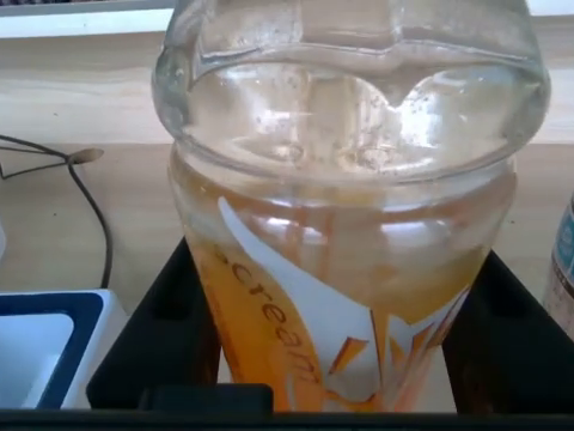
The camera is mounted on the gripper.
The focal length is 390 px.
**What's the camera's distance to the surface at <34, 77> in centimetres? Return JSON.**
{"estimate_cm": 51.8}

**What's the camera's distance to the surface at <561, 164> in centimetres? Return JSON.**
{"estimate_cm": 38.5}

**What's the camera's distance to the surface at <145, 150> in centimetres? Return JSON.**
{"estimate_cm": 52.1}

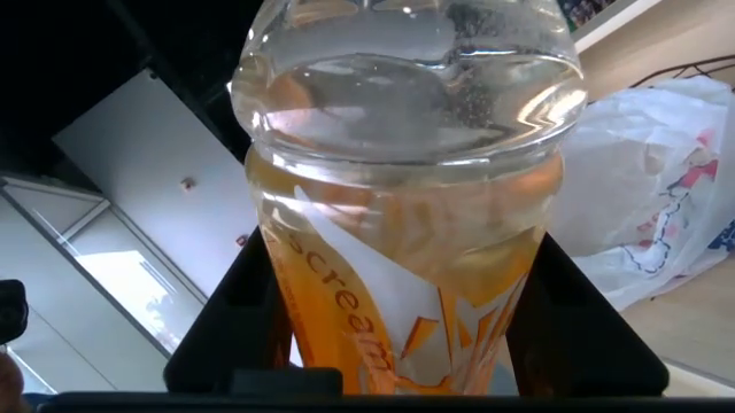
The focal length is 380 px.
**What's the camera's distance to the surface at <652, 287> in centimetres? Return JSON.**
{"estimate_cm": 31.2}

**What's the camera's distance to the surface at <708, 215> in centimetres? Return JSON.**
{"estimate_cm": 29.1}

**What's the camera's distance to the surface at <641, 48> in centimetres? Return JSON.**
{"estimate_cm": 67.1}

